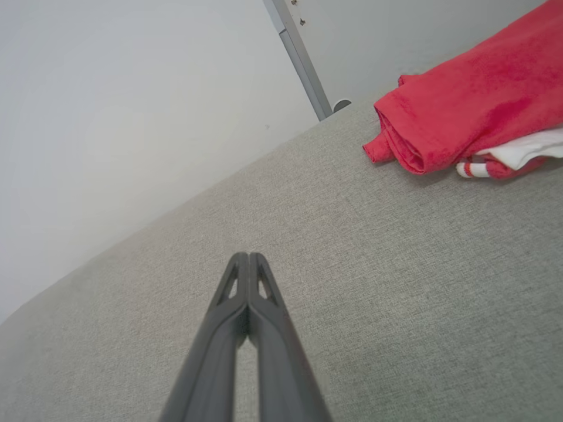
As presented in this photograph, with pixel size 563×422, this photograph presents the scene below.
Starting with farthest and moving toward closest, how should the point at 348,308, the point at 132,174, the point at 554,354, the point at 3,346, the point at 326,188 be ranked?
the point at 132,174, the point at 3,346, the point at 326,188, the point at 348,308, the point at 554,354

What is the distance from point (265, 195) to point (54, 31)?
480 mm

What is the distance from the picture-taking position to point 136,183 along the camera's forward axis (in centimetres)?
61.8

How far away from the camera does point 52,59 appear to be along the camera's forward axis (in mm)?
459

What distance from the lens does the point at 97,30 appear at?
17.84 inches

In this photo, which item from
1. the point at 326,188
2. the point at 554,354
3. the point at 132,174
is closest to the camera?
the point at 554,354

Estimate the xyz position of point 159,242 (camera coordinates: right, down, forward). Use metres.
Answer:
(-0.161, 0.043, 0.363)

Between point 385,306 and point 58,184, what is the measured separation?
2.243 ft

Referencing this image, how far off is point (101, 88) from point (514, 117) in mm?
609

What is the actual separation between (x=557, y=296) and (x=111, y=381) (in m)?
0.318

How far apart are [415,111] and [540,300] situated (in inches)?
6.60

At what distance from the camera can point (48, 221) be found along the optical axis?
0.576 meters

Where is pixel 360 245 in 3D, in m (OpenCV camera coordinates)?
(0.057, 0.026, 0.222)

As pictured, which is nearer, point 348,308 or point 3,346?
point 348,308

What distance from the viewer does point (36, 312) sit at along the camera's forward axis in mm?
449

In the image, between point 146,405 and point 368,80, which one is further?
point 368,80

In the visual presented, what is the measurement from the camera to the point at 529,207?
185 mm

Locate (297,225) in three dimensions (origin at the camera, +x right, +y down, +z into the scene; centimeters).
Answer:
(1.4, 1.4, 26.5)

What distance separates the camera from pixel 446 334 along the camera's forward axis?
0.525 ft

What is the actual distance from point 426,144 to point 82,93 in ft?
1.934

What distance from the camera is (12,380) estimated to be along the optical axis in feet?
1.078

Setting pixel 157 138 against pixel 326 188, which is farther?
pixel 157 138

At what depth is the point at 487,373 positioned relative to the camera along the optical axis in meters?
0.142
